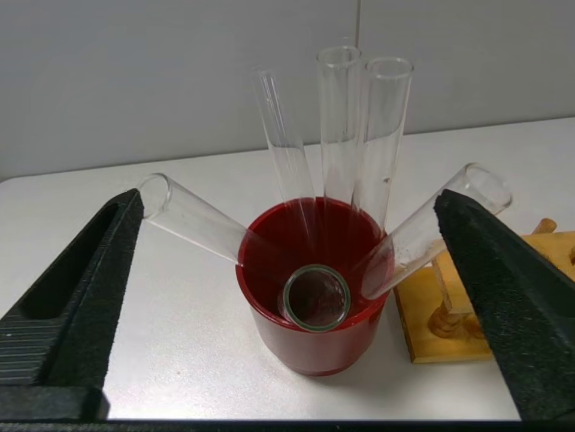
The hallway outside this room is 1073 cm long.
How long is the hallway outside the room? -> 1073 cm
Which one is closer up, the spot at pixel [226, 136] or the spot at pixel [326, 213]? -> The spot at pixel [326, 213] is nearer the lens.
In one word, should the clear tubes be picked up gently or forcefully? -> Gently
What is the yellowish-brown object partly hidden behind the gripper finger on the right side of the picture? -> A wooden rack
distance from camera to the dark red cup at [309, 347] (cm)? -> 20.1 centimeters.
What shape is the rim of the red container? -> The rim of the red container is round.
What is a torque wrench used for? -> A torque wrench is used to tighten a bolt or nut to a set amount of torque.
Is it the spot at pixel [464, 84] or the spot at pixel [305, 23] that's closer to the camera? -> The spot at pixel [305, 23] is closest.
